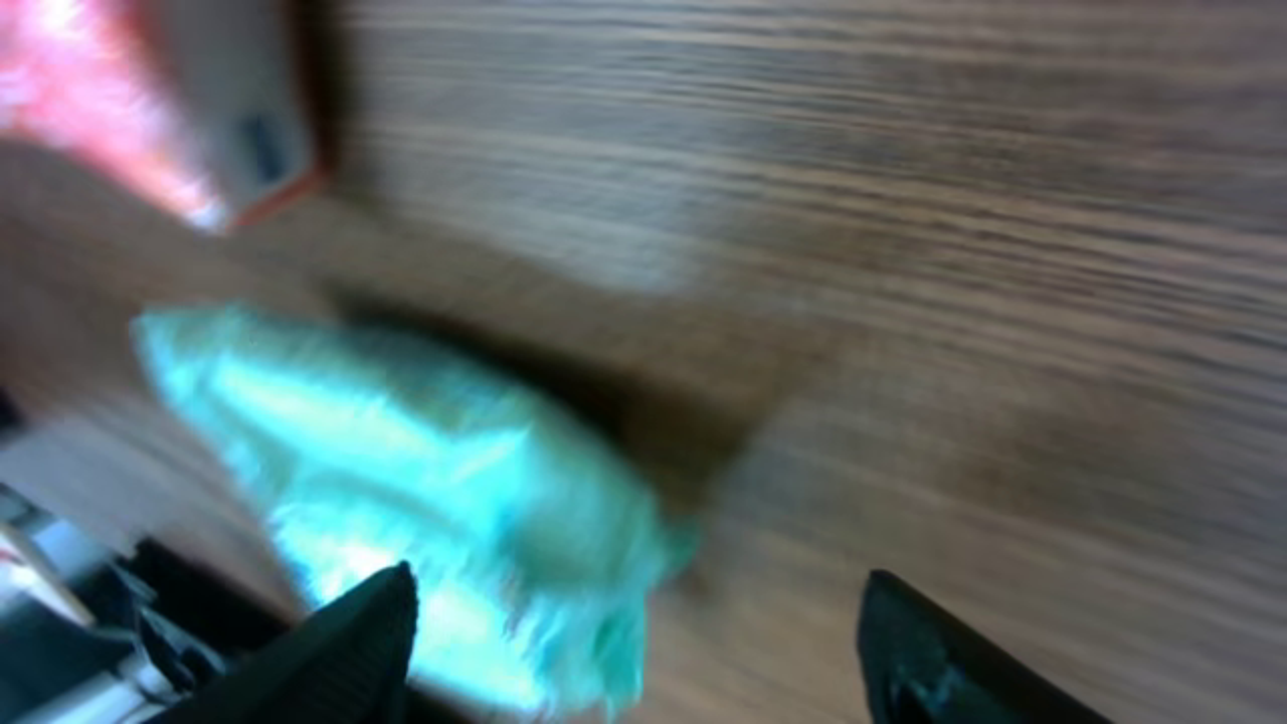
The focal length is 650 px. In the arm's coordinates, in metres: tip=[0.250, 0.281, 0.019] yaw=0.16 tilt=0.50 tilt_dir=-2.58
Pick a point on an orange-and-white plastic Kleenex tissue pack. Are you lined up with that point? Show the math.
Orange-and-white plastic Kleenex tissue pack: at (149, 83)
Where the gripper would land: (715, 465)
Gap right in the picture ~ -0.083 m
Gap up in the picture ~ 0.061 m
Picture right, in the arm's axes = (cos(yaw), sin(yaw)) = (cos(0.16), sin(0.16)) = (0.987, 0.159)
Picture up, in the arm's axes = (-sin(yaw), cos(yaw)) = (-0.159, 0.987)
Move = gap right * picture right + gap up * picture up = -0.083 * (0.987, 0.159) + 0.061 * (-0.159, 0.987) = (-0.092, 0.047) m
Target = tip + move = (0.250, 0.281) + (-0.092, 0.047) = (0.158, 0.328) m
Distance to move = sqrt((-0.092)**2 + 0.047**2) = 0.103 m
Lined up (within 0.02 m)? 0.103 >= 0.02, so no
